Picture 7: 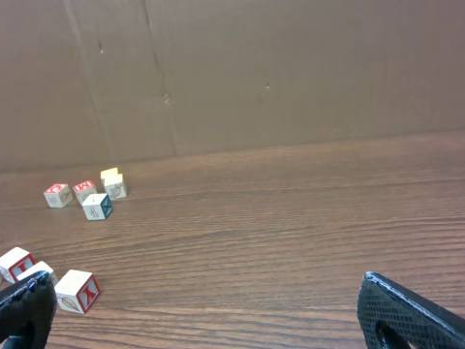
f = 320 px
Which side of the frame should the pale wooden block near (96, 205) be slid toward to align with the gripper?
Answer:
Right
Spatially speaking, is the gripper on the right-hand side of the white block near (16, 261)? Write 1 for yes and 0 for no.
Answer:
1
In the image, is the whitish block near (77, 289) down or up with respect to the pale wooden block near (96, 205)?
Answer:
Down
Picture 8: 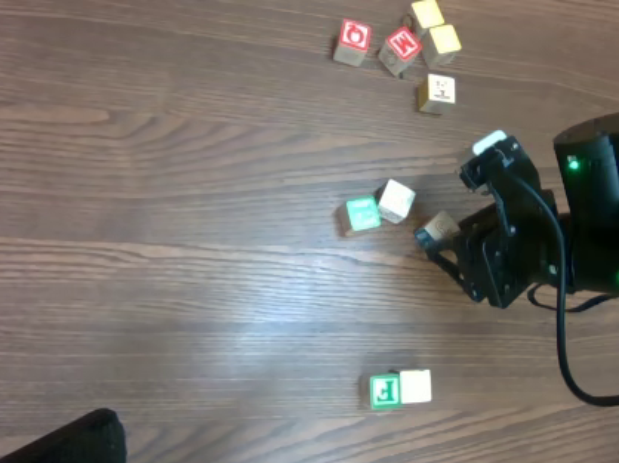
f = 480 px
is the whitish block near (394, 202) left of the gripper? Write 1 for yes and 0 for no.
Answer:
0
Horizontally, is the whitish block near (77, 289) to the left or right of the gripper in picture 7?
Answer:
Left
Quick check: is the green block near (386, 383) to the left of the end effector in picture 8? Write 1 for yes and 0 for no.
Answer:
0
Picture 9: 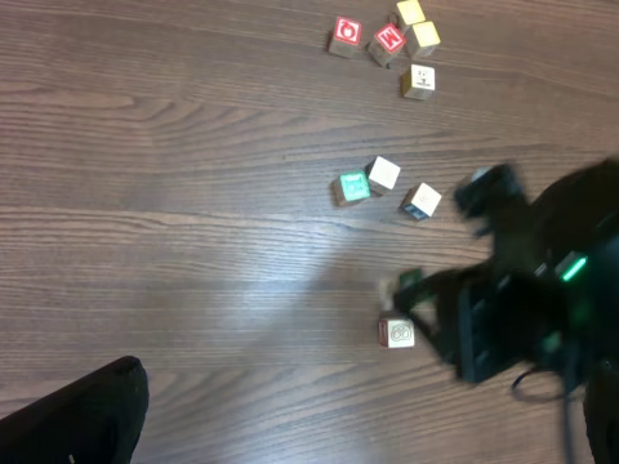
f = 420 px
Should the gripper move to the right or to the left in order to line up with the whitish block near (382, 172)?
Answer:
Right
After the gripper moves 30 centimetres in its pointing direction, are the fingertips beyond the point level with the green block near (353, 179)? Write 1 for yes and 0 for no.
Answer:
0
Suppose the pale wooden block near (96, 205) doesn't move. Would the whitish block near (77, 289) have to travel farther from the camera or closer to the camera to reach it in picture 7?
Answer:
Farther
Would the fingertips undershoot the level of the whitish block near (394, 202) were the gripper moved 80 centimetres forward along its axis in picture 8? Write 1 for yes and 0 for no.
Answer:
0
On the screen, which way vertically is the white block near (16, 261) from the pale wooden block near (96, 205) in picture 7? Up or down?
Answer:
Down
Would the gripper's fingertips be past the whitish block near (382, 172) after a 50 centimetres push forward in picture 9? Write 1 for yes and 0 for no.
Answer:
1
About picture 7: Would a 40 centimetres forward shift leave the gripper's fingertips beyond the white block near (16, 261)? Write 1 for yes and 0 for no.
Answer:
1
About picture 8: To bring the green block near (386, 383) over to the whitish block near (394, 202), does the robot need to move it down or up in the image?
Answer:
Up
